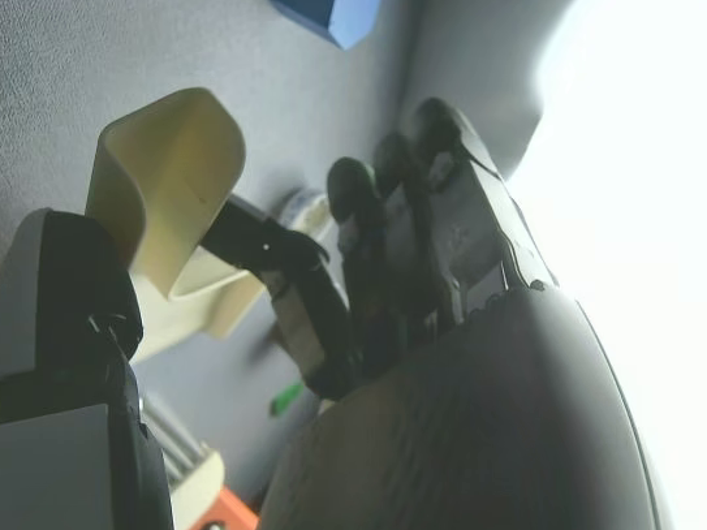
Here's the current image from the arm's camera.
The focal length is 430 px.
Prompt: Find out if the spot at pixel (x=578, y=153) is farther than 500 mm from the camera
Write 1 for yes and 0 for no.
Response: 0

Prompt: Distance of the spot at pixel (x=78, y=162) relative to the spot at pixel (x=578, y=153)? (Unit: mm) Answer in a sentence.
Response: The distance is about 266 mm.

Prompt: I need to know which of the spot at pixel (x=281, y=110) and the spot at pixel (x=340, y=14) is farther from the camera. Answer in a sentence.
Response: It would be the spot at pixel (x=281, y=110).

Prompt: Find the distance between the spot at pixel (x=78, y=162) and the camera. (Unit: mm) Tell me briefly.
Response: Around 162 mm.

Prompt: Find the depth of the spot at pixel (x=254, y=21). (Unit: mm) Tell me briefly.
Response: 190 mm or so.

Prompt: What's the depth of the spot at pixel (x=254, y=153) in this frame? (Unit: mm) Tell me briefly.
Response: 236 mm or so.

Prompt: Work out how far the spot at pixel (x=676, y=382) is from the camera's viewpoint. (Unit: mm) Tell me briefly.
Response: Roughly 331 mm.

